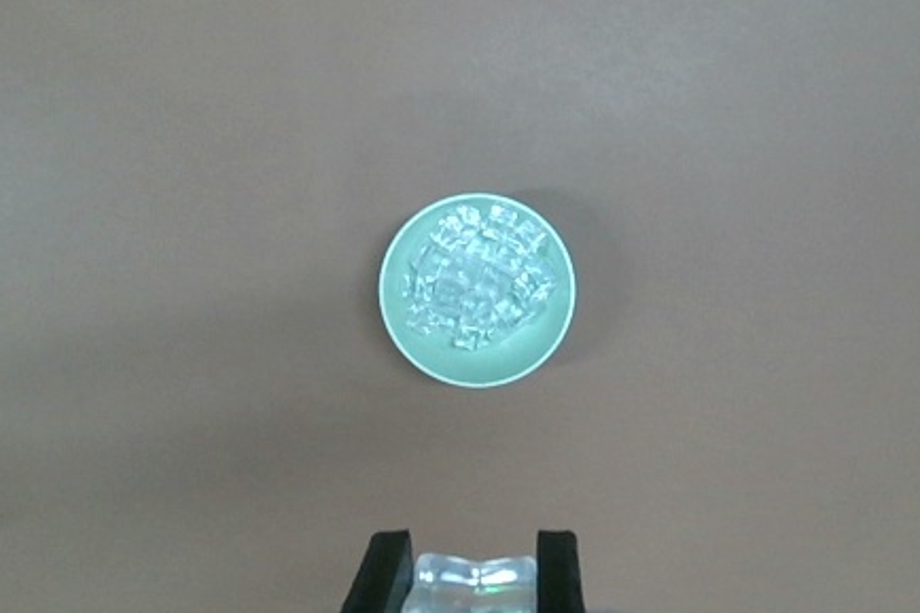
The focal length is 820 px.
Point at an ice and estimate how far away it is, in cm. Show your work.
Location: (482, 278)
Edge pixels: (450, 340), (514, 211)
Span in pixels = √((514 − 450)² + (340 − 211)²) = 144 px
Actual span ≈ 10.4 cm
Depth = focal length × actual span ÷ span in pixels = 820 × 10.4 ÷ 144 = 59.2 cm
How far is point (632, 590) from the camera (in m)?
0.654
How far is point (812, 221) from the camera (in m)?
0.619
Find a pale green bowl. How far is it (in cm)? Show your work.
Location: (501, 363)
Edge pixels: (380, 290), (575, 290)
Span in pixels = 575 − 380 = 195 px
Actual span ≈ 13.5 cm
Depth = focal length × actual span ÷ span in pixels = 820 × 13.5 ÷ 195 = 56.8 cm
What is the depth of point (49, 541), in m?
0.632
